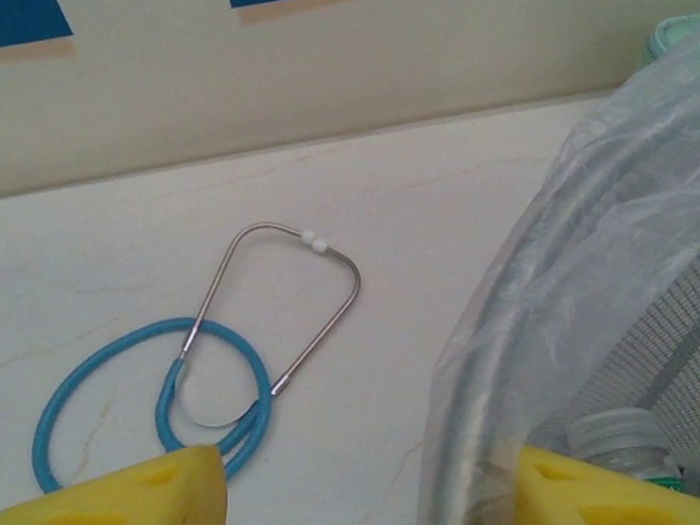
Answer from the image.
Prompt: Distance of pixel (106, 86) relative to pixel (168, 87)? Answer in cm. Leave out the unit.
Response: 5.0

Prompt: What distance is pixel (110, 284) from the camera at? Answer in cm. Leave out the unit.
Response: 44.9

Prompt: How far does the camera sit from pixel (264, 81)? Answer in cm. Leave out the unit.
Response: 49.8

